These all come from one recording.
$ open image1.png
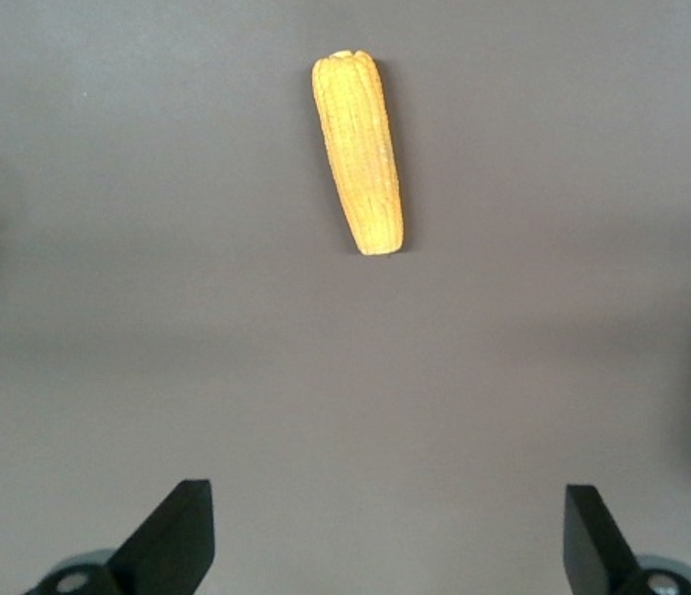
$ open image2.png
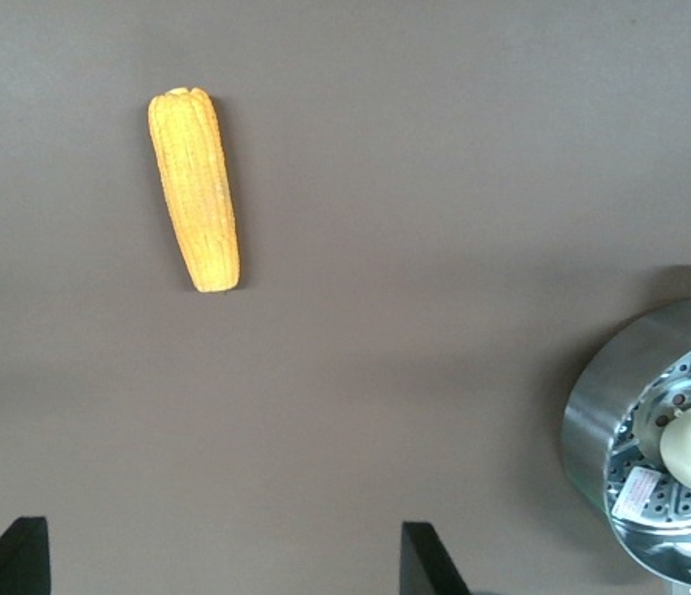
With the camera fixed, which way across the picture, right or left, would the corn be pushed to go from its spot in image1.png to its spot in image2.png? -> Left
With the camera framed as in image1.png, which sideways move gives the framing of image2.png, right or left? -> Right
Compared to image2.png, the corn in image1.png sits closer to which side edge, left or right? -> Right
